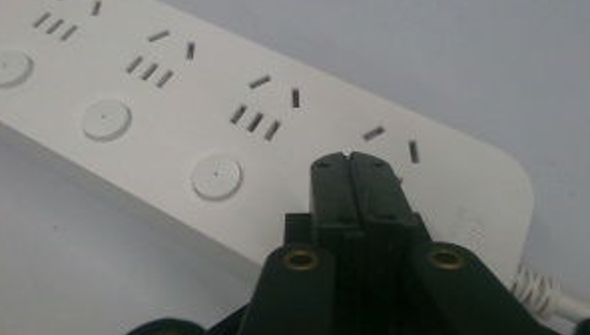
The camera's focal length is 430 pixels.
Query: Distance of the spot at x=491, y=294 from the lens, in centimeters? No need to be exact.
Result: about 6 cm
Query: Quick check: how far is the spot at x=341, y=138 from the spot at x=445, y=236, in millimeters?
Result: about 42 mm
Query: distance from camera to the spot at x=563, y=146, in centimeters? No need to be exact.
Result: about 17 cm
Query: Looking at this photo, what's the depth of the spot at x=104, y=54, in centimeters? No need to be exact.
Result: about 15 cm
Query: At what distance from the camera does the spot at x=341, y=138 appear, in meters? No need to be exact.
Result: about 0.13 m
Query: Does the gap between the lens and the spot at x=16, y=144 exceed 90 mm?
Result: yes
